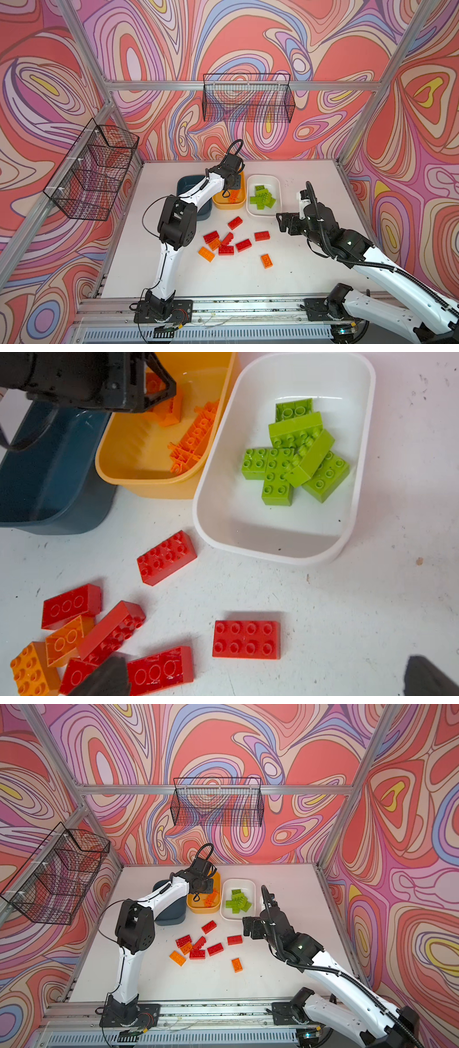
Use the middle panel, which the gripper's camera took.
Query: Let me know the length of the loose red bricks at (246,639). Report lengths in cm.
Result: 6.6
Query: Guess how far the loose red bricks at (246,639) is from the lens. Report lengths in cm.
Result: 28.5
